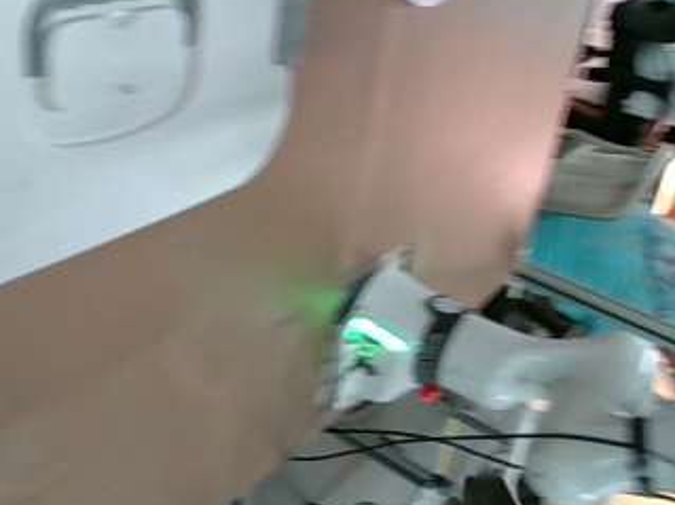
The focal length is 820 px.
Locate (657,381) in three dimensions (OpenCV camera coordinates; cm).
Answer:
(37.1, 14.8, 99.8)

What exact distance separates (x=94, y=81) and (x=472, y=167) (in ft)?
3.14

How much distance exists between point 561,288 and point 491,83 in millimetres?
561

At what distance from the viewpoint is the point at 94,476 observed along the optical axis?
2.684ft

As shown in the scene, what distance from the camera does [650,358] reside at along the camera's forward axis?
102.9cm

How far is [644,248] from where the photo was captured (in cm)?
193.1

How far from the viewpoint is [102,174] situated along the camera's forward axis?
0.46m

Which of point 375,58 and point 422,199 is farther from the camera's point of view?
point 422,199

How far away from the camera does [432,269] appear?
1.34m

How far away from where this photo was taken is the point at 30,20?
1.228 ft

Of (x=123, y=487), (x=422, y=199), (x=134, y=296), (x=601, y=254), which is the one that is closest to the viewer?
(x=134, y=296)

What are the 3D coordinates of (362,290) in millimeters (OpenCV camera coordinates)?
(33, 50, 1135)

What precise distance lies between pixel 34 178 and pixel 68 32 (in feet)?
0.26

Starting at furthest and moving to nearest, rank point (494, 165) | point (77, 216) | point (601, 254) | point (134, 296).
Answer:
point (601, 254)
point (494, 165)
point (134, 296)
point (77, 216)

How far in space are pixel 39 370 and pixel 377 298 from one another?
531mm

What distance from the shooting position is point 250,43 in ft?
1.70

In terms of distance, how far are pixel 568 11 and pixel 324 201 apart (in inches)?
27.08

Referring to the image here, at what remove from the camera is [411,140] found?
1102mm

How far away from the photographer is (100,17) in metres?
0.41

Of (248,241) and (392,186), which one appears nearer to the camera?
(248,241)

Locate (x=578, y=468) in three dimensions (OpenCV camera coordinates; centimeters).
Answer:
(25.8, 23.0, 92.4)

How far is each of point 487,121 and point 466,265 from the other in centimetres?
28.0
